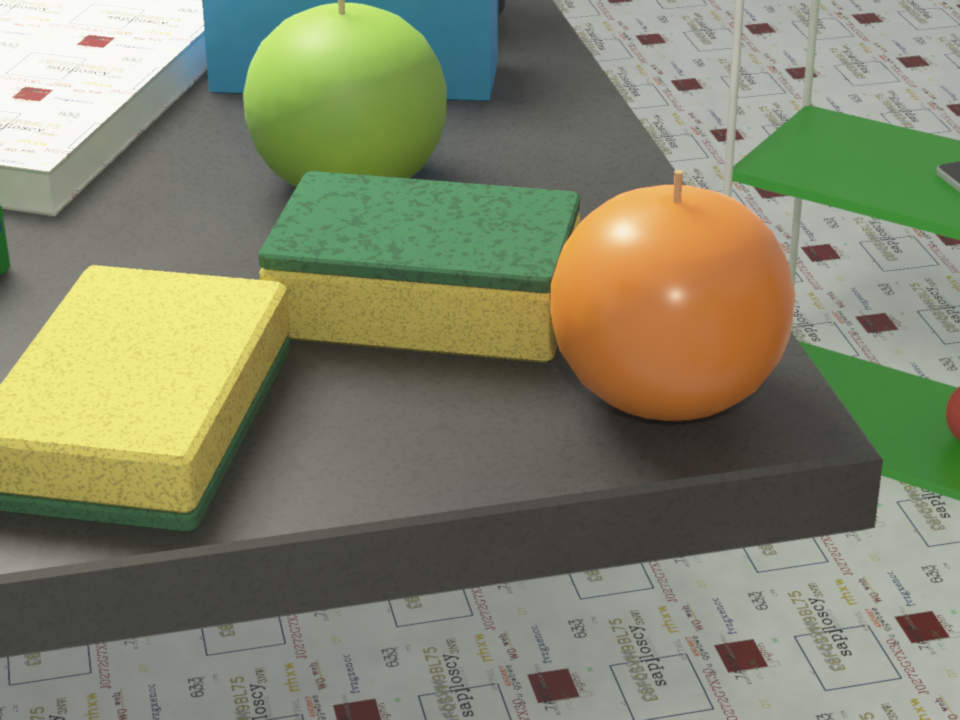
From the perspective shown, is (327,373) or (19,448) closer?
(19,448)

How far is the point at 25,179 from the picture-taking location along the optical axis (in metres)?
0.754

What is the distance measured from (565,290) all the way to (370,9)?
0.613 ft

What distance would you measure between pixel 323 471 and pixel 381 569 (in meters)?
0.037

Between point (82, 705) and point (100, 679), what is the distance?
36 mm

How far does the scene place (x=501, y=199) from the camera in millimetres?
694

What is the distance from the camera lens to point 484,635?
71.92 inches

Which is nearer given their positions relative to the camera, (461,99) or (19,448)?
(19,448)

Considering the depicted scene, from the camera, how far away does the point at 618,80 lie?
9.503 ft

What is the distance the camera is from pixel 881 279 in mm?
2390

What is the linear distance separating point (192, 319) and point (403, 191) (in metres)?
0.100

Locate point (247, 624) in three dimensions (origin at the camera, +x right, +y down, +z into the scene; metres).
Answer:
(-0.214, 0.243, 1.842)

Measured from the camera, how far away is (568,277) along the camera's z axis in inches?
24.05

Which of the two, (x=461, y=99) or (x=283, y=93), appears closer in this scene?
(x=283, y=93)

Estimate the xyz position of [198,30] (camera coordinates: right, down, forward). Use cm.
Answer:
(-12.1, -14.2, 86.3)

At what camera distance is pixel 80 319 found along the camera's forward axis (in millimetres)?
638

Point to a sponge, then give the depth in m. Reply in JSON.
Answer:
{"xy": [421, 264], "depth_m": 0.654}

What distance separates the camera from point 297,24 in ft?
2.422
